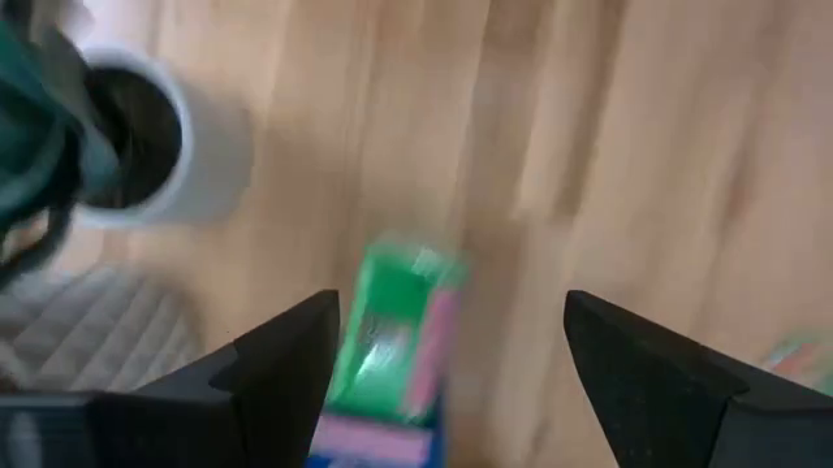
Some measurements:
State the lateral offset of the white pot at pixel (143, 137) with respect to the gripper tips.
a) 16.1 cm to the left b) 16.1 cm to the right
a
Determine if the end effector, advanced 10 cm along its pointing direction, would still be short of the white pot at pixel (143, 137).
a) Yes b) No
a
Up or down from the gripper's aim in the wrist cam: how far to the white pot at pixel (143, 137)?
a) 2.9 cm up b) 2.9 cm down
a
